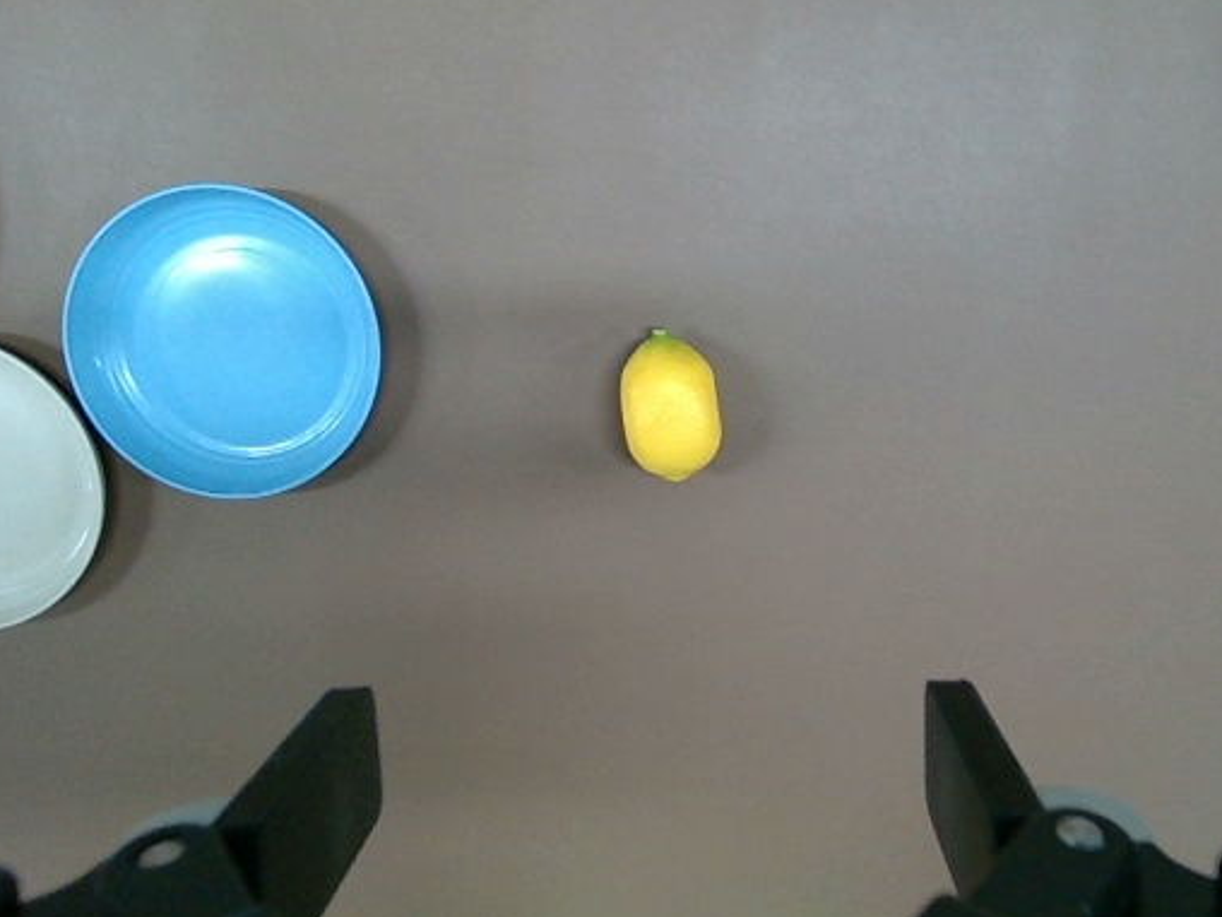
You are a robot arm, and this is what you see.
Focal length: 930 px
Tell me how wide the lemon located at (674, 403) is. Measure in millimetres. 61 mm
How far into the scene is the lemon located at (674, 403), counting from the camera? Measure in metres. 0.544 m
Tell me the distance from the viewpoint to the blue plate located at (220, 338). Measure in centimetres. 59.4 cm
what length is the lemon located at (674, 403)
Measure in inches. 3.7 in
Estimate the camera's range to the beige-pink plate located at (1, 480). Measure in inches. 23.9 in
